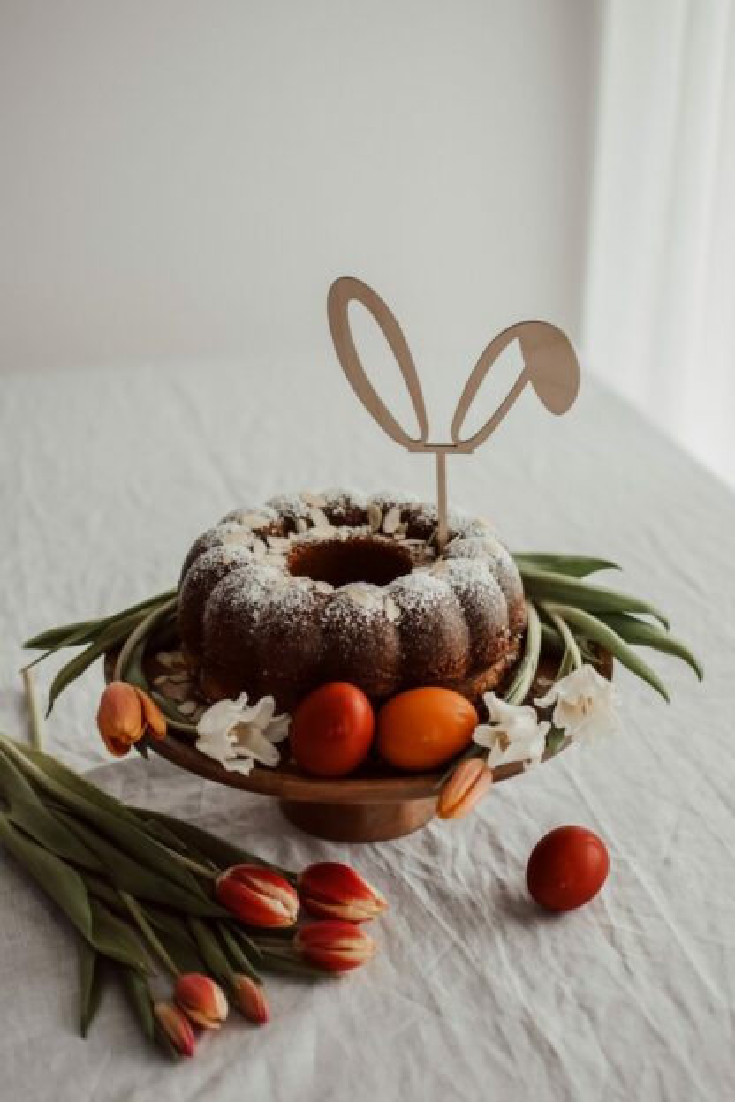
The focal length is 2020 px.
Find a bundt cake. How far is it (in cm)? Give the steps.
Pixel: (348, 601)
Opposite edges: (179, 601), (522, 601)
Span in the image = 522 - 179 = 343 px
Actual span ≈ 20.6 cm
Distance = focal length × actual span / span in the image = 2020 × 20.6 / 343 = 121.3 cm
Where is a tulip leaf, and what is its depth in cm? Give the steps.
Pixel: (140, 875)
Opposite edges: (59, 815), (216, 915)
Span in the image = √((216 - 59)² + (915 - 815)²) = 186 px
Actual span ≈ 10.6 cm
Distance = focal length × actual span / span in the image = 2020 × 10.6 / 186 = 115.1 cm
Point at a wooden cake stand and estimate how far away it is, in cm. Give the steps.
Pixel: (341, 799)
Opposite edges: (158, 753), (568, 742)
Span in the image = √((568 - 158)² + (753 - 742)²) = 410 px
Actual span ≈ 23.7 cm
Distance = focal length × actual span / span in the image = 2020 × 23.7 / 410 = 116.8 cm
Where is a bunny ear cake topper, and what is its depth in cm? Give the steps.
Pixel: (536, 371)
Opposite edges: (338, 354), (571, 403)
Span in the image = √((571 - 338)² + (403 - 354)²) = 238 px
Actual span ≈ 14.6 cm
Distance = focal length × actual span / span in the image = 2020 × 14.6 / 238 = 123.9 cm
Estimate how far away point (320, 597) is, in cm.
119.8
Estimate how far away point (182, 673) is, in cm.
125.4
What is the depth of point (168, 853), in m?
1.157
